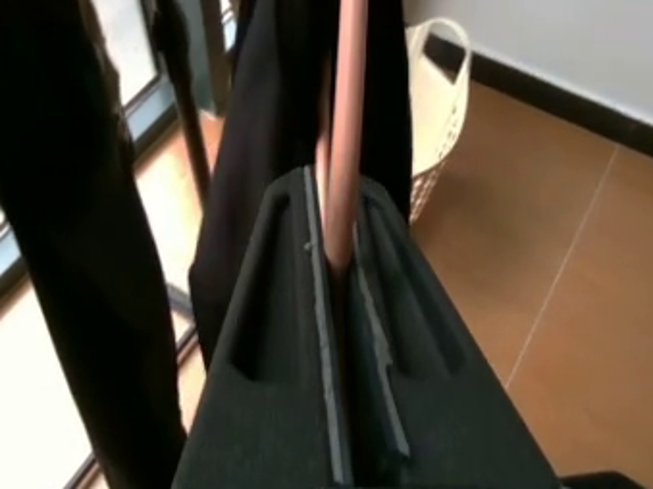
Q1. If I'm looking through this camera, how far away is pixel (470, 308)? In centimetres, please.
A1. 131.5 cm.

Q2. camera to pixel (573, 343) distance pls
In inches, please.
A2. 50.8 in.

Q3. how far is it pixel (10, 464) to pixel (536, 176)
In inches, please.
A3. 49.4 in.

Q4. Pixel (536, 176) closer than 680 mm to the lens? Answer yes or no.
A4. No.

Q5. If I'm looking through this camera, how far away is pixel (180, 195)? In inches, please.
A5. 53.5 in.

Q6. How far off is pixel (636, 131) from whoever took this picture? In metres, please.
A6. 1.518 m.

